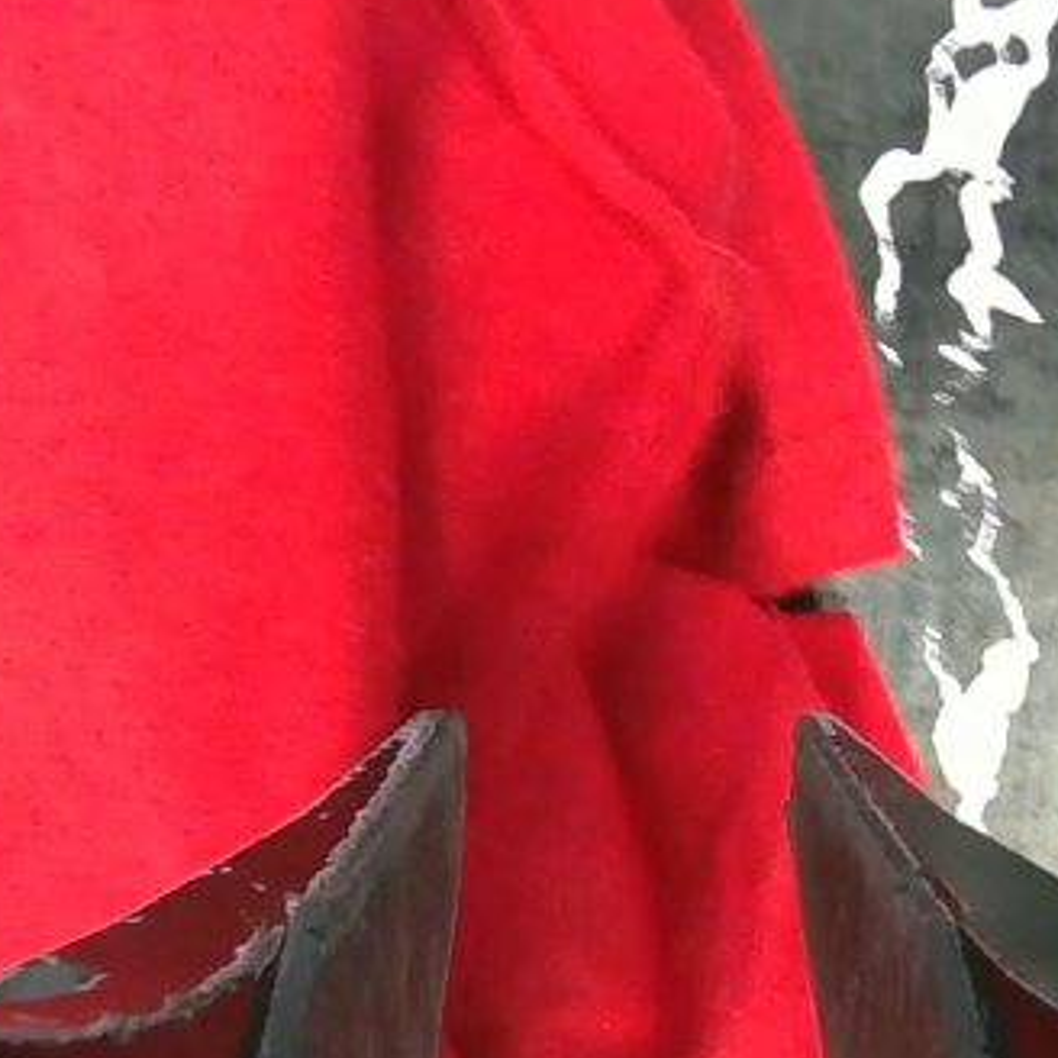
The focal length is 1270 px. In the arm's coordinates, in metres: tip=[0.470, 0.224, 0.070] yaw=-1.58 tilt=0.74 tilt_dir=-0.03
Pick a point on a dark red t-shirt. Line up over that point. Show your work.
Dark red t-shirt: pixel (75, 440)
Where the gripper would land: (619, 674)
Offset right in the picture ≈ -0.071 m
Offset up in the picture ≈ 0.036 m
Picture right, in the arm's axes = (cos(yaw), sin(yaw)) = (cos(-1.58), sin(-1.58)) = (-0.009, -1.000)
Picture up, in the arm's axes = (-sin(yaw), cos(yaw)) = (1.000, -0.009)
Move = offset right · picture right + offset up · picture up = -0.071 · (-0.009, -1.000) + 0.036 · (1.000, -0.009) = (0.037, 0.071) m
Target = tip + move = (0.470, 0.224) + (0.037, 0.071) = (0.507, 0.295) m
Distance to move = √(0.037² + 0.071²) = 0.080 m
Lined up already (within 0.02 m)? 0.080 ≥ 0.02, so no
